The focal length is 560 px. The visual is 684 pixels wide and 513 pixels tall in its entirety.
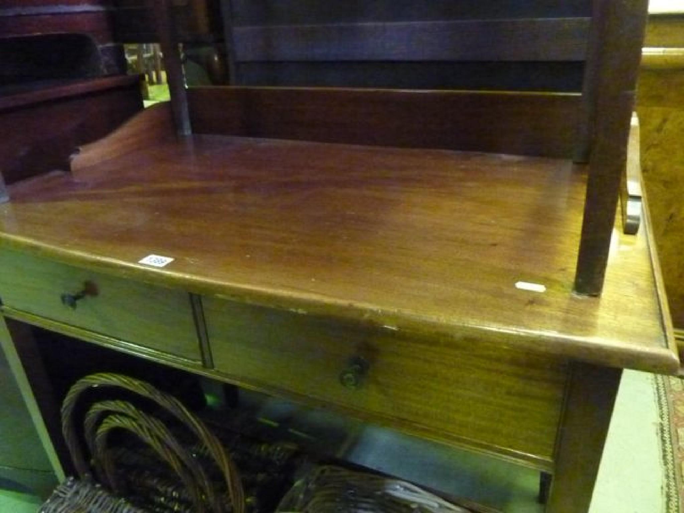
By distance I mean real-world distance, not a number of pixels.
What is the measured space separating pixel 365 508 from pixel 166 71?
893 millimetres

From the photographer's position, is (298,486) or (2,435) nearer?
(298,486)

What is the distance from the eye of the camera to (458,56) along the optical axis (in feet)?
3.22

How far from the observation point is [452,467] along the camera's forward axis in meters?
1.23

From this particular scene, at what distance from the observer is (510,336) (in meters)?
0.46

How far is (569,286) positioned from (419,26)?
25.7 inches

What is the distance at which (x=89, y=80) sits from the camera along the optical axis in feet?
3.62

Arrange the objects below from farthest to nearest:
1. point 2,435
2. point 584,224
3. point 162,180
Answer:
point 2,435
point 162,180
point 584,224

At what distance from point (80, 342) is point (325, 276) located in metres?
0.67

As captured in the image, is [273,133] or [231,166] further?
[273,133]

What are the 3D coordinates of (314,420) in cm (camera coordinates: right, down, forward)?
(-7, 41, 138)

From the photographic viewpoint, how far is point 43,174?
95cm

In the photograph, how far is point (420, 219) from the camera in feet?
2.25

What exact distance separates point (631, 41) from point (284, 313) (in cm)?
40

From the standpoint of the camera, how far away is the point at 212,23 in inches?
45.4

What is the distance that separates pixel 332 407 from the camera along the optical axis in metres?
0.63

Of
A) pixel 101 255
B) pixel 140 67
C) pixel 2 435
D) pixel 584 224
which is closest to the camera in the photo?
pixel 584 224

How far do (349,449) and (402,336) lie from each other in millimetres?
831

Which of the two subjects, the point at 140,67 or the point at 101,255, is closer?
the point at 101,255

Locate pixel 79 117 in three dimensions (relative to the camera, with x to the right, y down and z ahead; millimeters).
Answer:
(-514, -274, 1096)

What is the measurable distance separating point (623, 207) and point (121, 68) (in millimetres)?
1164

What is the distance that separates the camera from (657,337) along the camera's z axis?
44cm

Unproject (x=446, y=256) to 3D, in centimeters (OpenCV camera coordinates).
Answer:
(11, 0, 58)
